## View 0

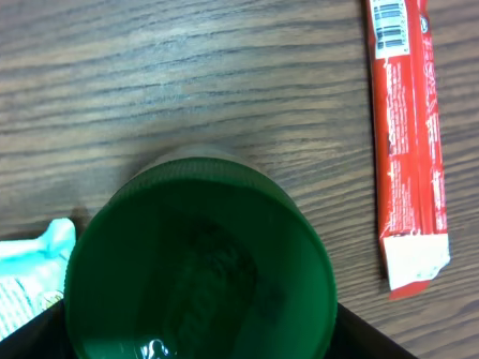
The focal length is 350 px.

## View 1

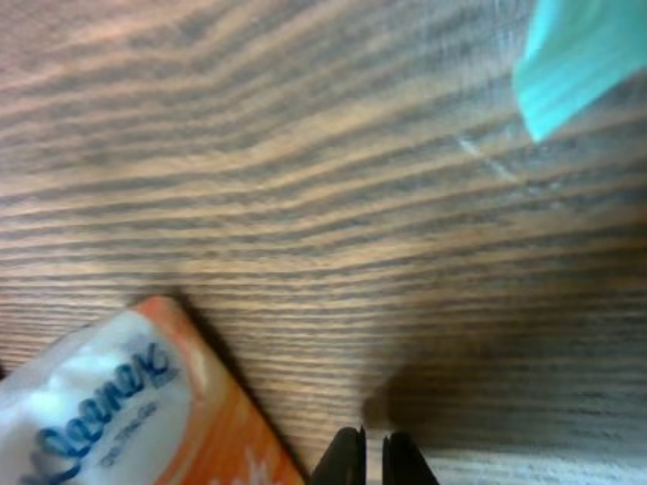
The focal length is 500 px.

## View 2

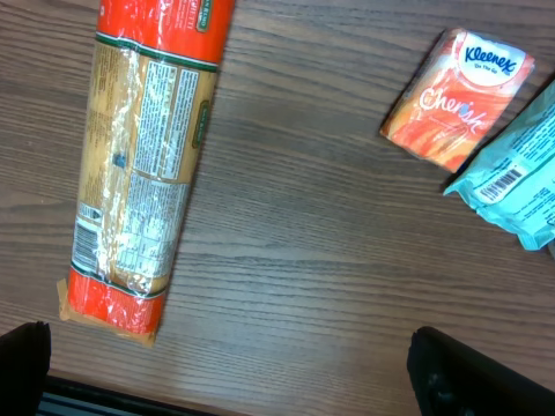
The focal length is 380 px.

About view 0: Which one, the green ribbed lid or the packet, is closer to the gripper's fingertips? green ribbed lid
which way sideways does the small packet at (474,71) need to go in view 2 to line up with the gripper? left
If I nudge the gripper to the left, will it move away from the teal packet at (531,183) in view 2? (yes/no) Yes.
